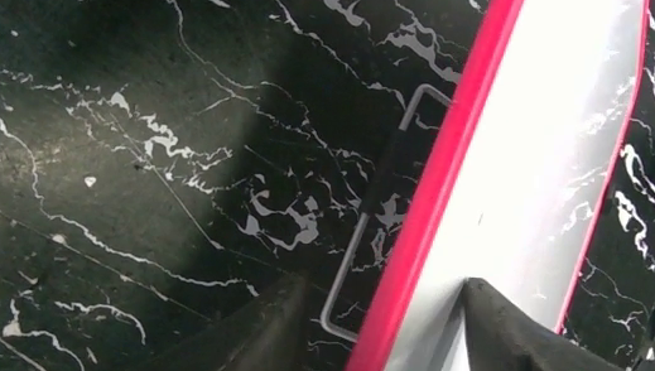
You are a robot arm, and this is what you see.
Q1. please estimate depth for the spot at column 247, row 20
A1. about 28.0 centimeters

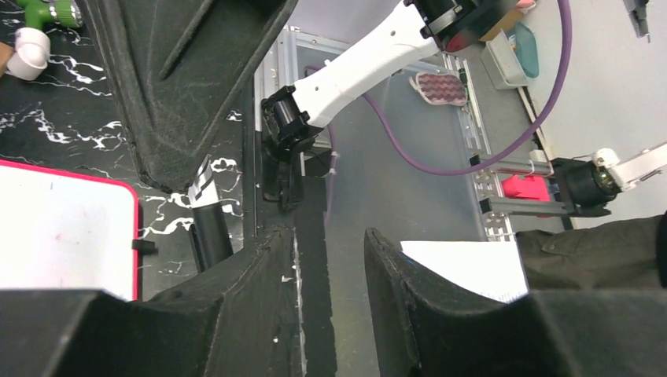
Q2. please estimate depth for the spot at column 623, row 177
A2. about 78.2 centimeters

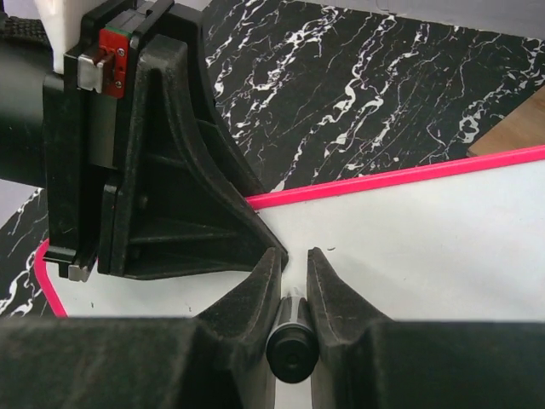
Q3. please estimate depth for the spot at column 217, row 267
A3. about 17.9 centimeters

